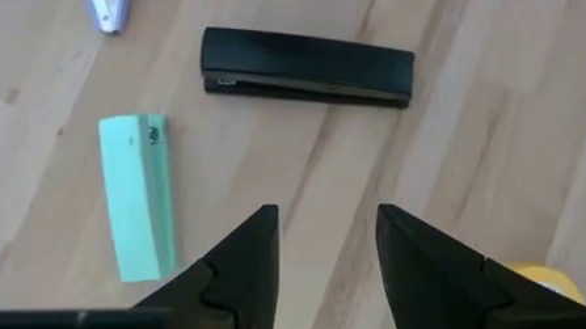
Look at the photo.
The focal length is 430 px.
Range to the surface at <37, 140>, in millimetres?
Roughly 329mm.

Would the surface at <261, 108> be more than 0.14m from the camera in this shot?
yes

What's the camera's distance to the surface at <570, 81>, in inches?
Maybe 12.6in.

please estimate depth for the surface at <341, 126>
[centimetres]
Looks like 32.3cm.

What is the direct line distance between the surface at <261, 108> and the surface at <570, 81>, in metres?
Roughly 0.237m in a straight line.

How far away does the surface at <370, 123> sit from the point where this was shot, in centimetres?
It's 32.3cm away.

